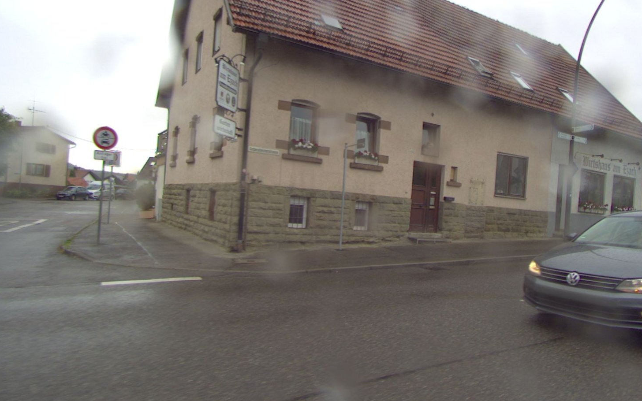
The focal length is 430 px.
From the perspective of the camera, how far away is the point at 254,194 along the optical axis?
1110cm

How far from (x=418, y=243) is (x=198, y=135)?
771 centimetres

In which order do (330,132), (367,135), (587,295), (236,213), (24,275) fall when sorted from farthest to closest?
(367,135), (330,132), (236,213), (24,275), (587,295)

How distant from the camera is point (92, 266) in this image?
858 cm

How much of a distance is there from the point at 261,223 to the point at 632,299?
8.33 metres

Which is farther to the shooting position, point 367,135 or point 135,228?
point 135,228

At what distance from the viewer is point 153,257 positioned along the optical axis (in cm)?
980

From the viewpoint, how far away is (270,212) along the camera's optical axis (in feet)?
37.4

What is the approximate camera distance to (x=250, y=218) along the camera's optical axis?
11117mm

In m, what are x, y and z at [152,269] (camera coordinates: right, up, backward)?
(-3.26, -1.28, -8.45)

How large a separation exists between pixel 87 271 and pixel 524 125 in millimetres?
15242

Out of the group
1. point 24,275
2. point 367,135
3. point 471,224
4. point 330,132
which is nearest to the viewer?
point 24,275

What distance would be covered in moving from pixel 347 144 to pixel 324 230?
97.0 inches

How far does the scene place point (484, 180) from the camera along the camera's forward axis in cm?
1549

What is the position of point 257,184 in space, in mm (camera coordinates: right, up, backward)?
(-1629, 395, -11181)

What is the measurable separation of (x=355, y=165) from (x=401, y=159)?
71.2 inches

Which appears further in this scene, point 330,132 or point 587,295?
point 330,132

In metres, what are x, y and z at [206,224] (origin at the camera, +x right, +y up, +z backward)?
(-3.30, -0.66, -12.52)

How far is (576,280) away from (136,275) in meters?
6.87

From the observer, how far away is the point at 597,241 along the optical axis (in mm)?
4786

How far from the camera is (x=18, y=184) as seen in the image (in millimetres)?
46479

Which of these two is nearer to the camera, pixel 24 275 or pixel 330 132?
pixel 24 275

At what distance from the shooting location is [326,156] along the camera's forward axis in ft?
40.2
